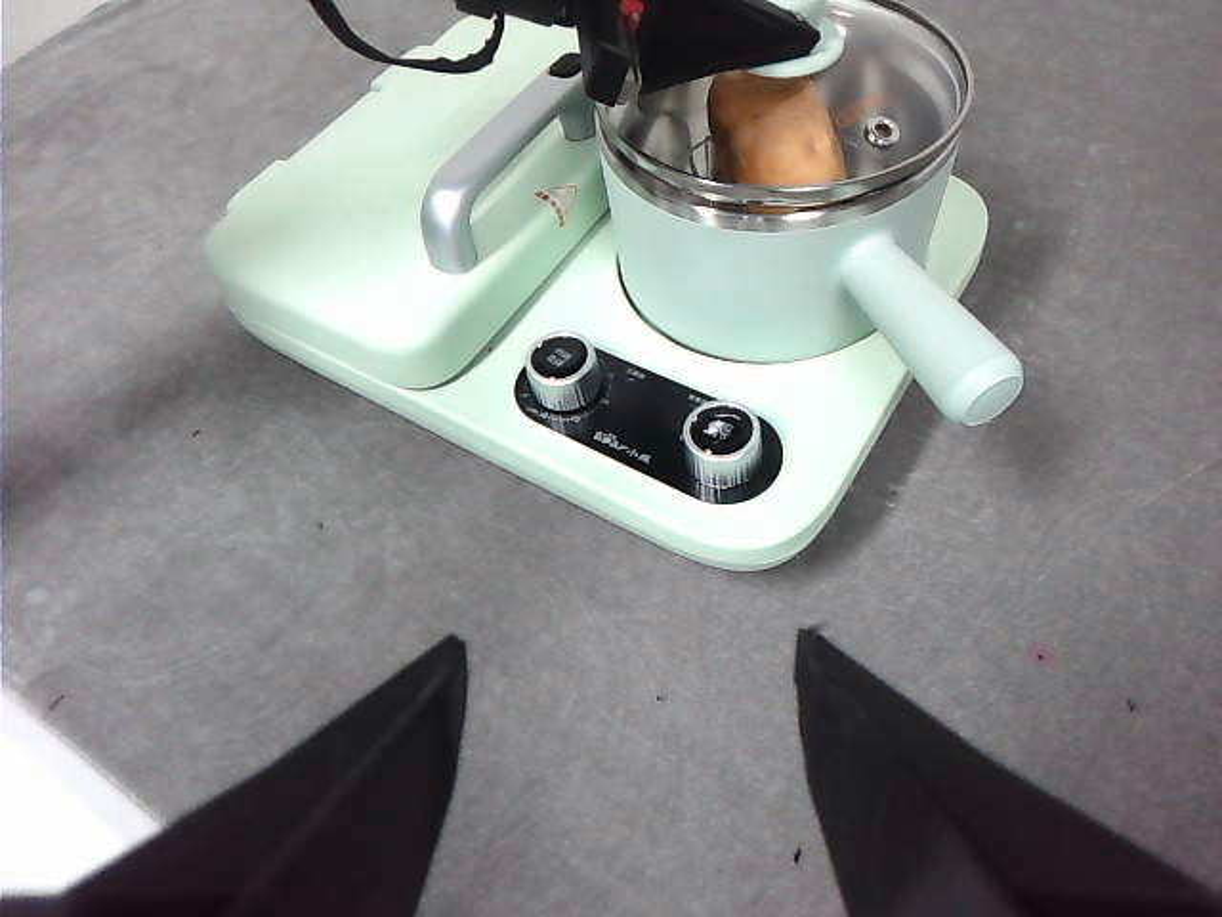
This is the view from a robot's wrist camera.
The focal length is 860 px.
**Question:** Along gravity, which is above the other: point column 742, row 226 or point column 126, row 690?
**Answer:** point column 742, row 226

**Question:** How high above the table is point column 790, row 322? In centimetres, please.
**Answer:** 8.1 cm

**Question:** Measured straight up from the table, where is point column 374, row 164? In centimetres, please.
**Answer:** 8.5 cm

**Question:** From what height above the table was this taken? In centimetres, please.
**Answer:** 36.3 cm

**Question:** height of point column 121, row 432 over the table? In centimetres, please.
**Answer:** 0.0 cm

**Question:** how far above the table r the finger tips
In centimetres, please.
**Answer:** 24.5 cm

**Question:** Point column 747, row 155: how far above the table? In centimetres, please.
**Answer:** 12.7 cm

